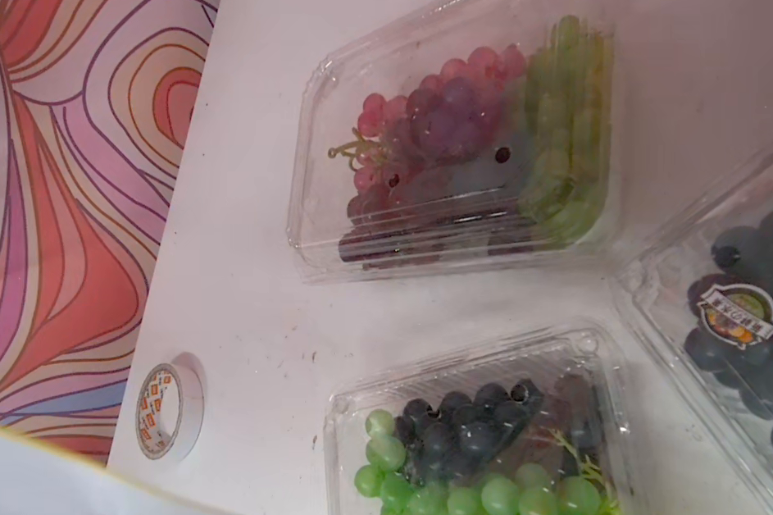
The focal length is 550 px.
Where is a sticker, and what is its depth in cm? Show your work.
Position in the image: (734, 307)
Edge pixels: (727, 284), (751, 345)
Apparent size = √((751 − 727)² + (345 − 284)²) = 66 px
Real size ≈ 2.3 cm
Depth = focal length × real size ÷ apparent size = 550 × 2.3 ÷ 66 = 19.2 cm
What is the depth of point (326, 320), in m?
0.455
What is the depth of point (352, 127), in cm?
40.1
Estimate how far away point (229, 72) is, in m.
0.643
